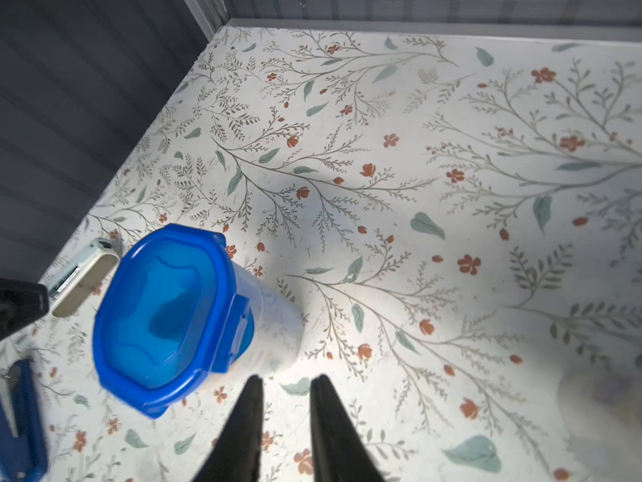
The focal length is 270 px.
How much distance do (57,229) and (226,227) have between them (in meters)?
0.358

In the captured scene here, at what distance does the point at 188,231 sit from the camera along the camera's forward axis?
13.6cm

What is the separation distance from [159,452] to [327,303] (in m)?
0.209

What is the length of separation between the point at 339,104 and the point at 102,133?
416mm

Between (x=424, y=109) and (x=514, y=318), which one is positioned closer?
(x=514, y=318)

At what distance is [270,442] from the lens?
0.229 m

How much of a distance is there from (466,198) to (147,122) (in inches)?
21.76

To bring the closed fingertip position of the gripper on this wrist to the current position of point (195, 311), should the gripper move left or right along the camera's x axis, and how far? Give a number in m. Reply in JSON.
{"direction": "left", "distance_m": 0.051}

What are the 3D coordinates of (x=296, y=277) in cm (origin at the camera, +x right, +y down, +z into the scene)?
(-2.7, 3.4, 27.6)

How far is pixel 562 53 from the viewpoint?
11.50 inches

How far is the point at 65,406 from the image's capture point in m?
0.286

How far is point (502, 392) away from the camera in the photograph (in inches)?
8.25

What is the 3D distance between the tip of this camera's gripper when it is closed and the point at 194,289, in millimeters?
69

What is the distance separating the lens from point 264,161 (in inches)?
13.40

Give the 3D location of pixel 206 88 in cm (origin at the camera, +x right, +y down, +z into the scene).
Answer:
(-19.2, -23.6, 42.6)

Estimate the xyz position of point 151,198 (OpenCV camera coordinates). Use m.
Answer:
(-0.251, -0.059, 0.370)

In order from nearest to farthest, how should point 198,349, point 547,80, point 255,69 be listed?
1. point 198,349
2. point 547,80
3. point 255,69

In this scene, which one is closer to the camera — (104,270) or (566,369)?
(566,369)

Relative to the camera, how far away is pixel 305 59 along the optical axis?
0.389m

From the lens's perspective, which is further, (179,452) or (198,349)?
(179,452)

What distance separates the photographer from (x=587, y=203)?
24.0cm

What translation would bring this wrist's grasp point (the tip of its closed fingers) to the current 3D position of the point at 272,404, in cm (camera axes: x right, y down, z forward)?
(-3.4, 8.6, 14.3)

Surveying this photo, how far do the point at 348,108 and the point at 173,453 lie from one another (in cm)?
39.2

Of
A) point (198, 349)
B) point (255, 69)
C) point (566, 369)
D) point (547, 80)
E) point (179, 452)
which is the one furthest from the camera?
point (255, 69)

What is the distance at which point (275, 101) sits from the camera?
1.225 ft

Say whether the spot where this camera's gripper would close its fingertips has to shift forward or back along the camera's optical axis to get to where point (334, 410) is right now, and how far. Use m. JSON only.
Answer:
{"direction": "back", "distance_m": 0.019}

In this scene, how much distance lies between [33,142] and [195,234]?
45.2 cm
